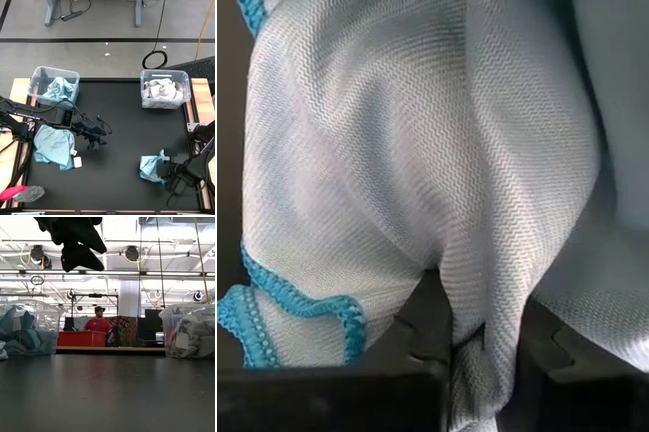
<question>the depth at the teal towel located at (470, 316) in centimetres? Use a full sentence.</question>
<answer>The camera sees the teal towel located at (470, 316) at a depth of 8.1 centimeters.</answer>
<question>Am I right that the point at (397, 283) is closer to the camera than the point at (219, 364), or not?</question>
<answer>yes</answer>
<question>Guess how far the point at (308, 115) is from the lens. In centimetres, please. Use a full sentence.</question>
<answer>Seen from the camera, the point at (308, 115) lies at a depth of 9.3 centimeters.</answer>
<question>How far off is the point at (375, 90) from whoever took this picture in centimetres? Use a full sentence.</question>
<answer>The point at (375, 90) appears at a camera distance of 8.8 centimeters.</answer>
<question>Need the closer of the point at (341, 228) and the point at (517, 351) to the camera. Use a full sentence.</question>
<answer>Depth-wise, of the point at (341, 228) and the point at (517, 351), the nearer is the point at (517, 351).</answer>
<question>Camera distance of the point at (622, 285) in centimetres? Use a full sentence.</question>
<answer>From the lens, the point at (622, 285) is about 8.9 centimeters away.</answer>
